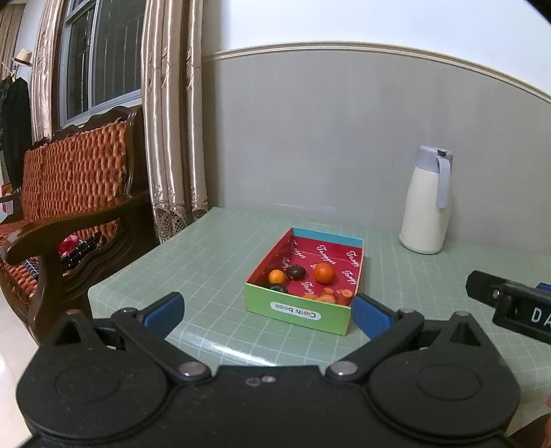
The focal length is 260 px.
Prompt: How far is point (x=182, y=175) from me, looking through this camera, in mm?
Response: 791mm.

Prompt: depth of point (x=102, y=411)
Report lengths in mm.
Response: 35mm.

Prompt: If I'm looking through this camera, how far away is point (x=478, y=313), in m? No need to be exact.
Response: 0.35m.

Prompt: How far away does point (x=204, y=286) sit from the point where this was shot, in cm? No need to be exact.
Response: 45cm.

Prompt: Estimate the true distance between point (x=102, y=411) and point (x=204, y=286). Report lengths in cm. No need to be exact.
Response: 43cm.

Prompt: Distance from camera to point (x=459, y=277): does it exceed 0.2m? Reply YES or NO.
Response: YES.

